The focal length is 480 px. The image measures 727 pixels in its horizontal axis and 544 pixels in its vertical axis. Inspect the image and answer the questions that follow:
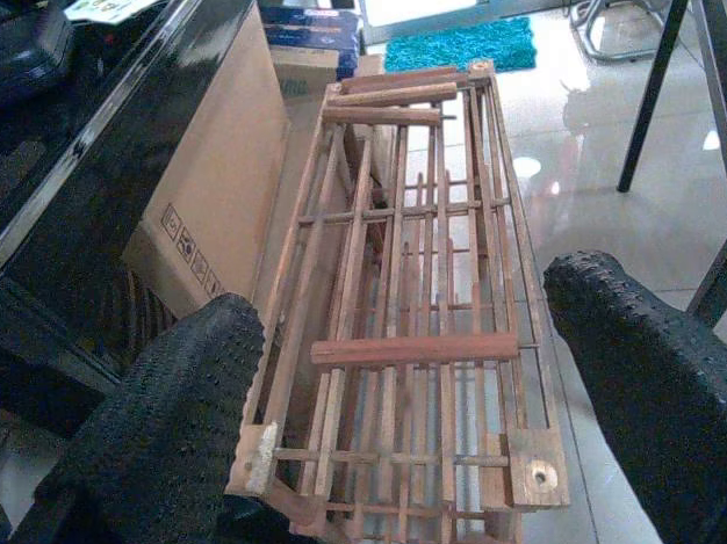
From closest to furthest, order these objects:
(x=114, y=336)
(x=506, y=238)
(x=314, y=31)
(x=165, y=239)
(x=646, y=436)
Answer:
1. (x=646, y=436)
2. (x=114, y=336)
3. (x=165, y=239)
4. (x=506, y=238)
5. (x=314, y=31)

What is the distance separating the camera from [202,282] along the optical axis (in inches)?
16.72

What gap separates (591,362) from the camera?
8.8 centimetres

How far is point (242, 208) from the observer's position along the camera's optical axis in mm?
526

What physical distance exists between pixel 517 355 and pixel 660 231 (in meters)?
0.786

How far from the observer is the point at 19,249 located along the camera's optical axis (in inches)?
9.08

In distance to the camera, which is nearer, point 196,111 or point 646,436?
point 646,436

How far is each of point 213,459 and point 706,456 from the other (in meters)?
0.071

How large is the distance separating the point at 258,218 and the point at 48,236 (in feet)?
1.102

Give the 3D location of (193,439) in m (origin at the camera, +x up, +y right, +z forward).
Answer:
(-0.025, -0.026, 0.072)

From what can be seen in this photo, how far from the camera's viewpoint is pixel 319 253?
51.6 cm

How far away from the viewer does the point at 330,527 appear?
1.809 feet

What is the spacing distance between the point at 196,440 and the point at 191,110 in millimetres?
380

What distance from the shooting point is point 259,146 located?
60.1 centimetres

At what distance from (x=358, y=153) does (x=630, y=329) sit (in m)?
0.571

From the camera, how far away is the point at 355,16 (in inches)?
33.58

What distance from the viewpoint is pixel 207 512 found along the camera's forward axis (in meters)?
0.075

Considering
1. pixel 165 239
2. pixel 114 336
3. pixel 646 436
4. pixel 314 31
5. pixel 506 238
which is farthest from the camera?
pixel 314 31

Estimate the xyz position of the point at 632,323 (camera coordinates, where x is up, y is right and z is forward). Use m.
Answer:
(-0.008, 0.042, 0.074)

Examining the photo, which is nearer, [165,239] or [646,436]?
[646,436]

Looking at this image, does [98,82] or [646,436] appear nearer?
[646,436]

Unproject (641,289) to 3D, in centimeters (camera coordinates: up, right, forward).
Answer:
(-0.3, 4.7, 8.0)

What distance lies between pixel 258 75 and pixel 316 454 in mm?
481
